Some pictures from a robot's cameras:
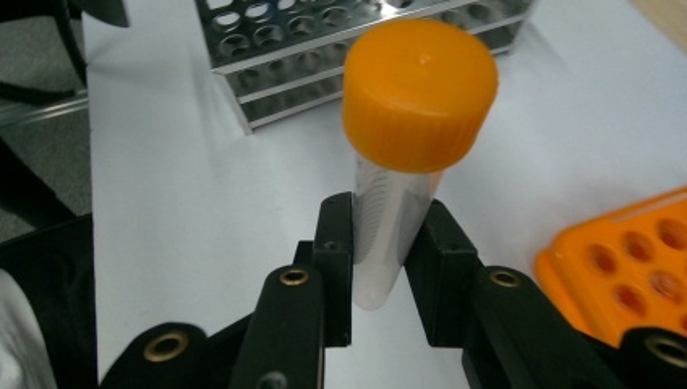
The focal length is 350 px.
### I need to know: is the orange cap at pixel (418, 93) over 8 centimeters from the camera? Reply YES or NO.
NO.

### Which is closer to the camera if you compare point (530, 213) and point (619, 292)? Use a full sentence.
Between point (530, 213) and point (619, 292), the one that comes first in depth is point (619, 292).

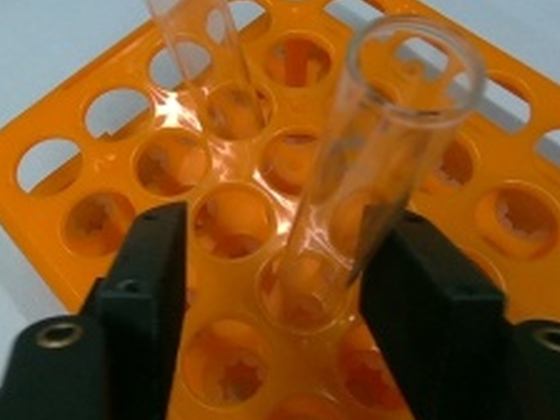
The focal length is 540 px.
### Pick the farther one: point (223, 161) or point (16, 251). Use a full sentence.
Of point (223, 161) and point (16, 251), the more remote from the camera is point (16, 251).

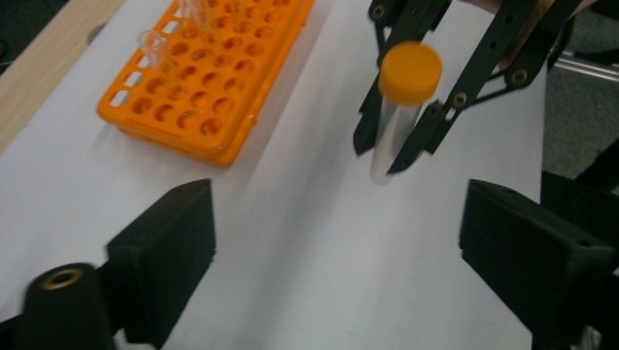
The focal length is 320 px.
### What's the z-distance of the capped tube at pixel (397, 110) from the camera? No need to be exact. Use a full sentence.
The capped tube at pixel (397, 110) is at a depth of 12 centimeters.

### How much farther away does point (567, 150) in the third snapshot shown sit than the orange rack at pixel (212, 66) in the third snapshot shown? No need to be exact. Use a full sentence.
Depth-wise, point (567, 150) in the third snapshot shown exceeds the orange rack at pixel (212, 66) in the third snapshot shown by 76 centimeters.

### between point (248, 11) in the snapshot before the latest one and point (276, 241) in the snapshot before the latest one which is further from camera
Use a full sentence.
Depth comparison of point (248, 11) in the snapshot before the latest one and point (276, 241) in the snapshot before the latest one: the farther is point (248, 11) in the snapshot before the latest one.

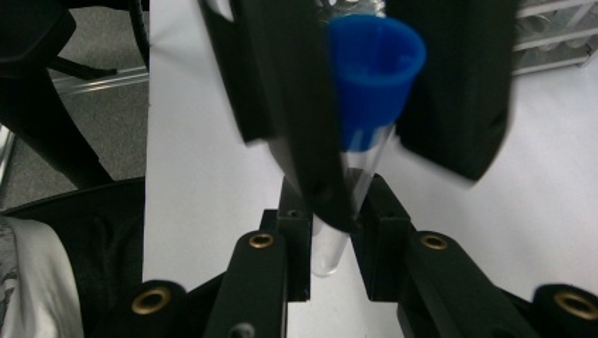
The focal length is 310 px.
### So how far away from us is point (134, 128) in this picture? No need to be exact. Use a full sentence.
The range from the camera to point (134, 128) is 110 centimeters.

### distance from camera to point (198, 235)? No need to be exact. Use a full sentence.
The distance from the camera to point (198, 235) is 21 centimeters.

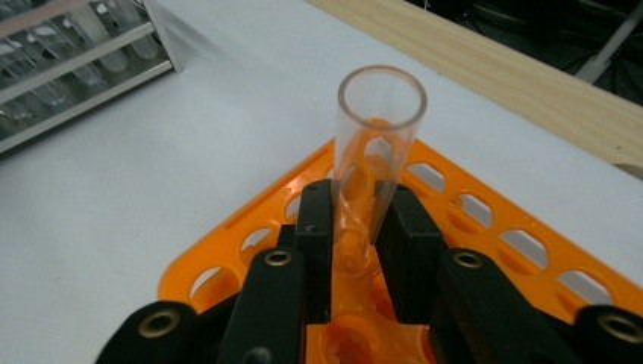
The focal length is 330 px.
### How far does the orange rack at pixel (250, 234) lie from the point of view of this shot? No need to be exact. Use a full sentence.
Along the camera's viewing axis, the orange rack at pixel (250, 234) is 13 centimeters out.

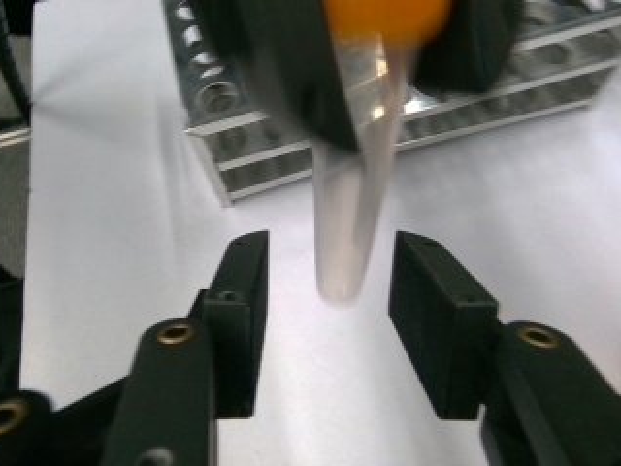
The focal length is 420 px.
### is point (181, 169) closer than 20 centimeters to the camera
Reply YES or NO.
NO.

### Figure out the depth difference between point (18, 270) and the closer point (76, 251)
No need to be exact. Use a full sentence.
How much farther point (18, 270) is than point (76, 251) from the camera: 75 centimeters.

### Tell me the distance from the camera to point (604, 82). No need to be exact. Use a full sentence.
The estimated depth of point (604, 82) from the camera is 26 centimeters.

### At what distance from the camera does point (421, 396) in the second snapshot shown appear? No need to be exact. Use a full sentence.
Point (421, 396) in the second snapshot shown has a depth from the camera of 8 centimeters.

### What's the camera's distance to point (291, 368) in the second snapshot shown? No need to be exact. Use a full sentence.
The camera is separated from point (291, 368) in the second snapshot shown by 11 centimeters.

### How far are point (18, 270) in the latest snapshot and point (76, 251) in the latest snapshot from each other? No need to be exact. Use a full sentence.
The real-world distance between point (18, 270) in the latest snapshot and point (76, 251) in the latest snapshot is approximately 95 centimeters.

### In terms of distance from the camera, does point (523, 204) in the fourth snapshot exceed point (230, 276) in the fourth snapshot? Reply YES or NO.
YES.

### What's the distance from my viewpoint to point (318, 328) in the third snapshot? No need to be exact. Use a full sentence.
Judging by eye, point (318, 328) in the third snapshot is 24 centimeters from the camera.

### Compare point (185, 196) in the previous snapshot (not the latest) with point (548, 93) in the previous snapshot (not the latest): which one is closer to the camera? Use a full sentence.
Of point (185, 196) in the previous snapshot (not the latest) and point (548, 93) in the previous snapshot (not the latest), the one in front from the camera's view is point (185, 196) in the previous snapshot (not the latest).

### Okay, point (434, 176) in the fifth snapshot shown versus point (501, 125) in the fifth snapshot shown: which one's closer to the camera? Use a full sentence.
Weighing point (434, 176) in the fifth snapshot shown against point (501, 125) in the fifth snapshot shown for camera distance, the nearer is point (434, 176) in the fifth snapshot shown.

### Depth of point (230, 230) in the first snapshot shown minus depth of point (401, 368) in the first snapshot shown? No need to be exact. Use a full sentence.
Taking point (401, 368) in the first snapshot shown as the reference, point (230, 230) in the first snapshot shown is farther away by 4 centimeters.

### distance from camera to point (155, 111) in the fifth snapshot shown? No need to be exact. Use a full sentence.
The camera sees point (155, 111) in the fifth snapshot shown at a depth of 23 centimeters.

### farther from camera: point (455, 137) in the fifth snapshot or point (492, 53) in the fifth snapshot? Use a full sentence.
Of point (455, 137) in the fifth snapshot and point (492, 53) in the fifth snapshot, the one farther from the camera is point (492, 53) in the fifth snapshot.

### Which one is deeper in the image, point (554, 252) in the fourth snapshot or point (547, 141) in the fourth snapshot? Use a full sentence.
For point (547, 141) in the fourth snapshot versus point (554, 252) in the fourth snapshot, the deeper object is point (547, 141) in the fourth snapshot.

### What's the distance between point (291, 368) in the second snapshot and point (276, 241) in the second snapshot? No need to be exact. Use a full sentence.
Taking depth into account, point (291, 368) in the second snapshot and point (276, 241) in the second snapshot are 3 centimeters apart.

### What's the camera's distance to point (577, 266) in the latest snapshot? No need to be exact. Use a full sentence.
The camera is separated from point (577, 266) in the latest snapshot by 23 centimeters.

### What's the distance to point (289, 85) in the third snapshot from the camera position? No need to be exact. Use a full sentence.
The range from the camera to point (289, 85) in the third snapshot is 33 centimeters.

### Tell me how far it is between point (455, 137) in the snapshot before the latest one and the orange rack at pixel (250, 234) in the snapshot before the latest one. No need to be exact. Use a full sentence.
The vector from point (455, 137) in the snapshot before the latest one to the orange rack at pixel (250, 234) in the snapshot before the latest one has a length of 15 centimeters.

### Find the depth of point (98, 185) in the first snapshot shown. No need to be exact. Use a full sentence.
Relative to the camera, point (98, 185) in the first snapshot shown sits at a depth of 27 centimeters.

